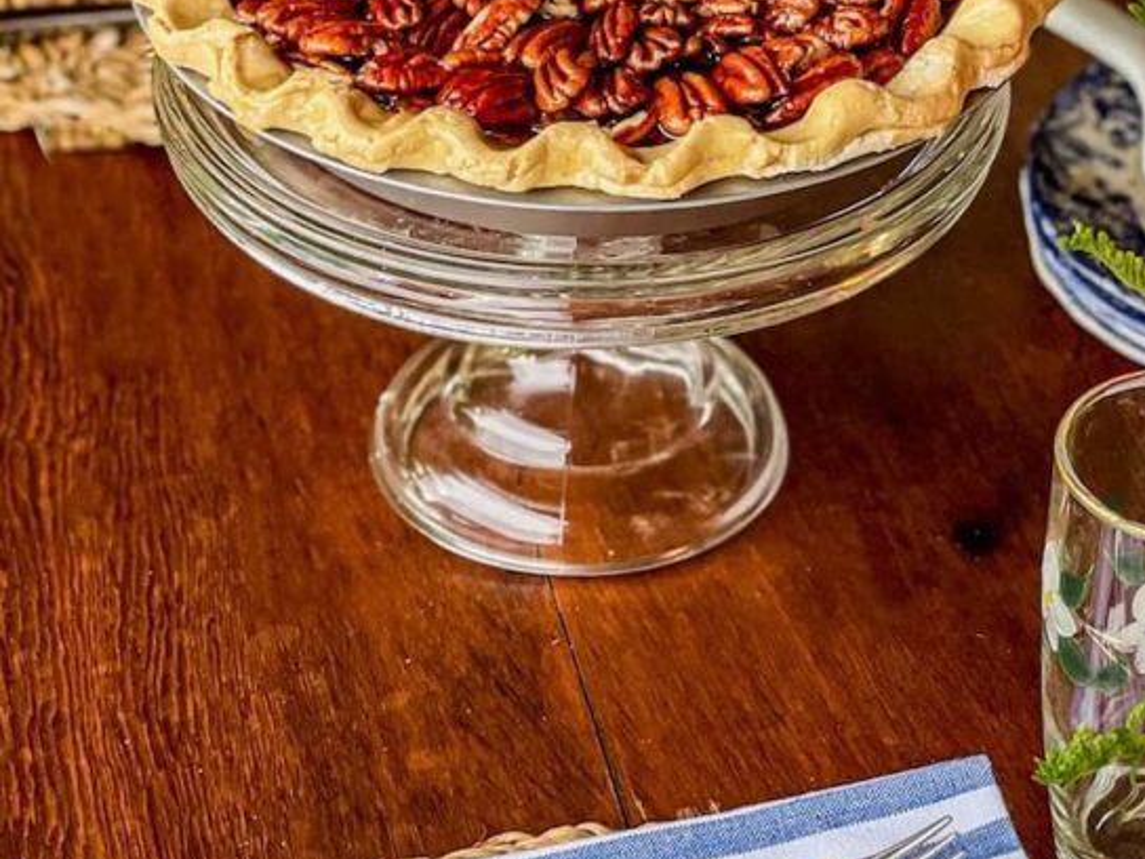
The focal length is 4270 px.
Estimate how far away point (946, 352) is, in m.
1.190
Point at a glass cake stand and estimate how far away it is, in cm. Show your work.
Pixel: (575, 323)
Edges: (213, 224), (946, 232)
Span in pixels = √((946 - 213)² + (232 - 224)²) = 733 px
Actual span ≈ 18.3 cm
Distance from the camera = focal length · actual span / span in pixels = 4270 · 18.3 / 733 = 106.6 cm
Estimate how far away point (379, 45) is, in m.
1.062
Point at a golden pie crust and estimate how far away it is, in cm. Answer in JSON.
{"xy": [575, 146], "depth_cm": 102.2}
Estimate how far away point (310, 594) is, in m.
1.094
